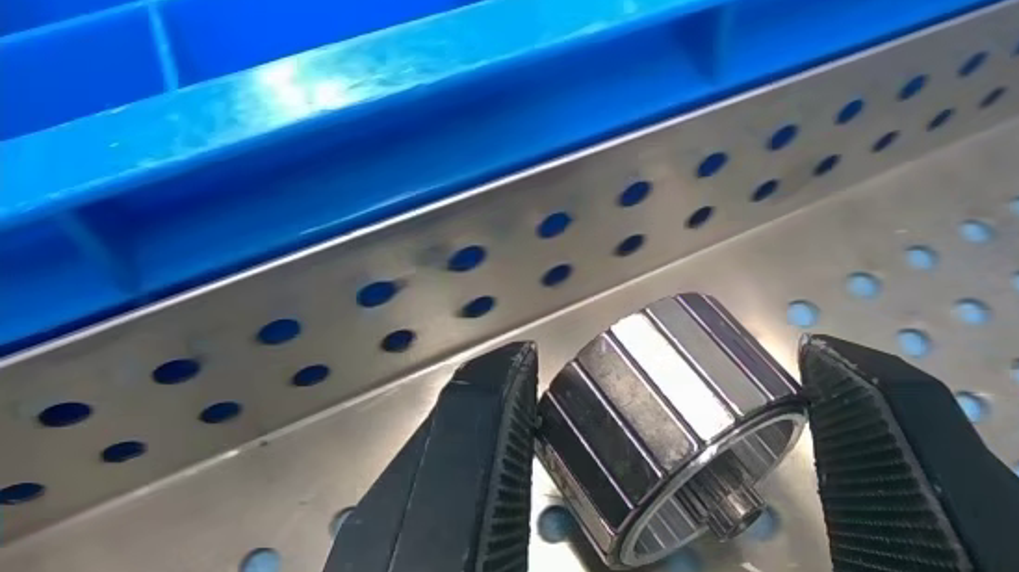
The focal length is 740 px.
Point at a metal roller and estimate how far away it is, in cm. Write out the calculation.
Position in the image: (670, 415)
Edge pixels: (570, 502), (775, 360)
Span in pixels = sqrt((775 - 570)**2 + (502 - 360)**2) = 249 px
Actual span ~ 3.2 cm
Distance = focal length * actual span / span in pixels = 740 * 3.2 / 249 = 9.5 cm
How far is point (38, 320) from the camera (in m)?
0.093
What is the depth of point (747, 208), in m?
0.153
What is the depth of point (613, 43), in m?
0.115
